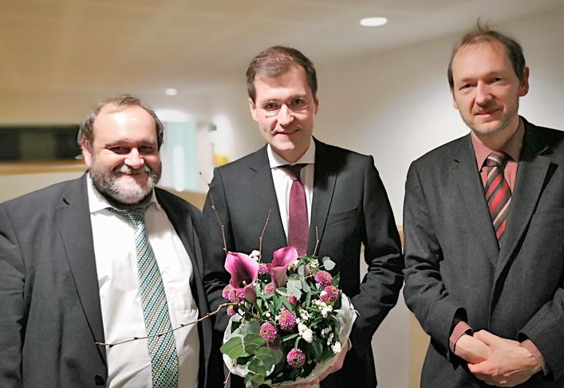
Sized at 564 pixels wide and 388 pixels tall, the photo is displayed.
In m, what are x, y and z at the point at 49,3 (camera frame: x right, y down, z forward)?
(-0.93, -0.76, 2.14)

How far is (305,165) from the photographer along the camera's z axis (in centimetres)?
186

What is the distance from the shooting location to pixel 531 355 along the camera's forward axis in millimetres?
1548

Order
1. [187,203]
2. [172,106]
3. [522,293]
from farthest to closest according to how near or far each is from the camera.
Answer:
[172,106] > [187,203] > [522,293]

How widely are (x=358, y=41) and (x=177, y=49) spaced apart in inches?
33.3

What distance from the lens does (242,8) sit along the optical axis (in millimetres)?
2360

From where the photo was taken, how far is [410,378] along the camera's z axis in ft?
8.28

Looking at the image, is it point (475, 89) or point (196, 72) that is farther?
point (196, 72)

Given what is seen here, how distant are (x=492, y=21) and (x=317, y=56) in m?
0.79

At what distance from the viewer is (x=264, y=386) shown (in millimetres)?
1831

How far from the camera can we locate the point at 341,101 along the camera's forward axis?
253cm

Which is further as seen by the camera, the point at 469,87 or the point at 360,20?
the point at 360,20

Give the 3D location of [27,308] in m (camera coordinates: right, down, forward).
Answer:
(-0.79, 0.36, 1.66)

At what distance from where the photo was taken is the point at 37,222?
171cm

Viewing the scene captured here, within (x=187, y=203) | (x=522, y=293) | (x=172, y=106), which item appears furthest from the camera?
(x=172, y=106)

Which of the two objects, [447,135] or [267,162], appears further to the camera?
[447,135]

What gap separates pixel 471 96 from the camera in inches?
67.8

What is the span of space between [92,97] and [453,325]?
1682mm

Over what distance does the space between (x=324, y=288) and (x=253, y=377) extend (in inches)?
12.8

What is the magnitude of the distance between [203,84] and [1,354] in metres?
1.40

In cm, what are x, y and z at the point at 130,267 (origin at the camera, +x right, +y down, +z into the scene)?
(-50, 24, 176)

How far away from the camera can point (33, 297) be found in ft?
5.43

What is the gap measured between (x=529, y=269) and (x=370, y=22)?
1396 millimetres
